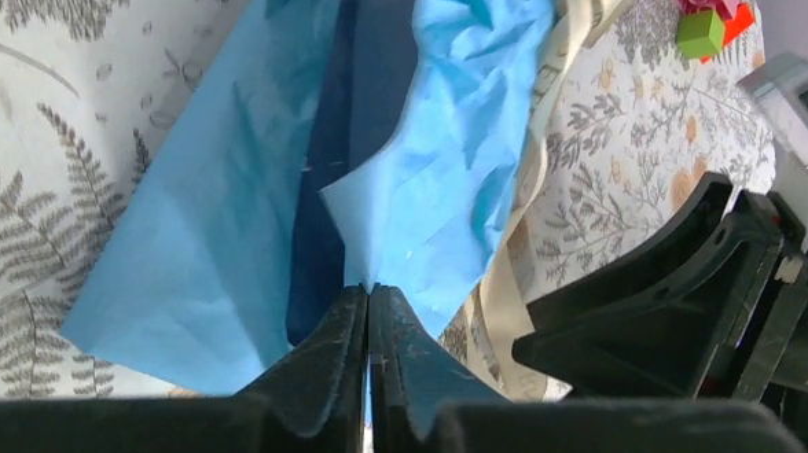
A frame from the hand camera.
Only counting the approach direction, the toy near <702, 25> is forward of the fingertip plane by thirty-two centimetres.
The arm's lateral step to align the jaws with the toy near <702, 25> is twenty-five centimetres to the right.
